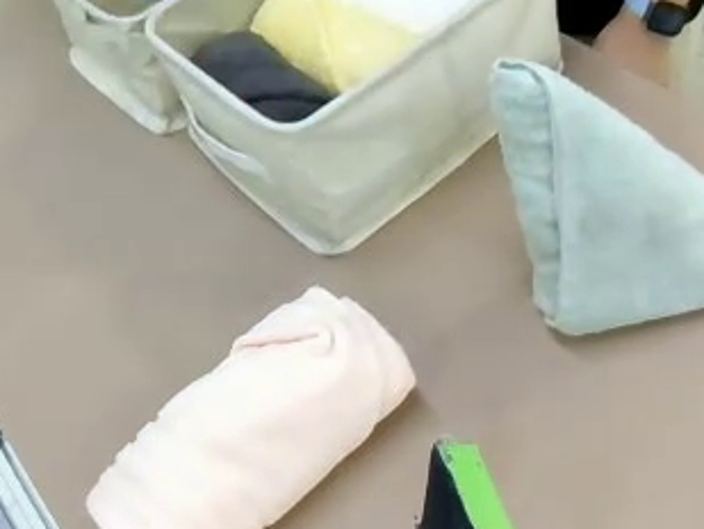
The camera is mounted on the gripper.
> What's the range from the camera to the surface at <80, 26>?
75.8 centimeters
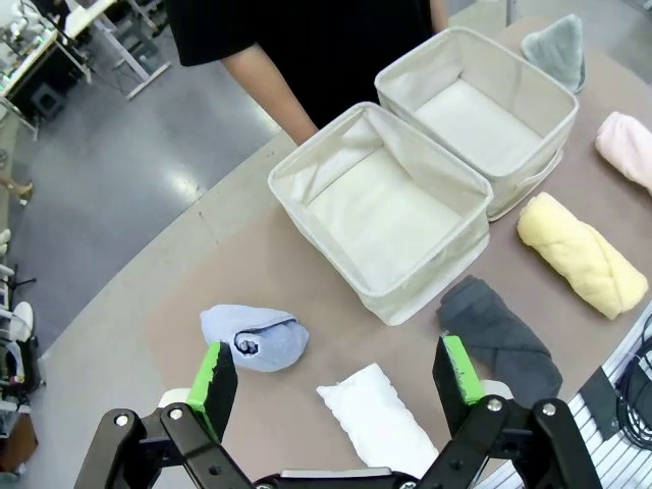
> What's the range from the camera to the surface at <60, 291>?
214.7 centimeters
